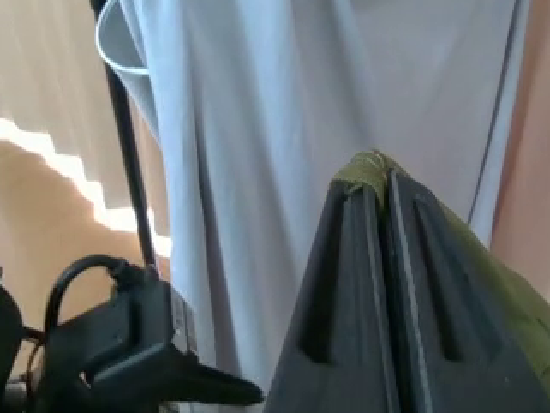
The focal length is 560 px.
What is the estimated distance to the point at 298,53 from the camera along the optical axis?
388mm

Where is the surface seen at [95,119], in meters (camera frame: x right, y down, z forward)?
(-0.402, -0.199, 1.325)

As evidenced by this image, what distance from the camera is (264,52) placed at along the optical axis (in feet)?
1.254

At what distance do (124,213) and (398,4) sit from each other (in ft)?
3.743

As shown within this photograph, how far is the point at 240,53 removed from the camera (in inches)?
15.07

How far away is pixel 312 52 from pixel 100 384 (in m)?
0.276

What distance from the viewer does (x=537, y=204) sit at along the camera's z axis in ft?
2.415

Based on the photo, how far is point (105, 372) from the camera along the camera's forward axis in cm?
25.4

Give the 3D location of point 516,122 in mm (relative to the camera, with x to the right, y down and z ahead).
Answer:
(320, -111, 698)

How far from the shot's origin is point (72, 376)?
25.7cm

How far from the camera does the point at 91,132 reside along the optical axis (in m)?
1.366

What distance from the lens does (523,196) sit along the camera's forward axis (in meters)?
0.744

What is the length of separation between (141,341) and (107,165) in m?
1.194

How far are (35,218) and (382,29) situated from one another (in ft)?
4.169

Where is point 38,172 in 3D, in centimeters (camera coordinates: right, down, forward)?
(-65.7, -9.6, 165.3)

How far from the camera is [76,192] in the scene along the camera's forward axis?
1.573 metres
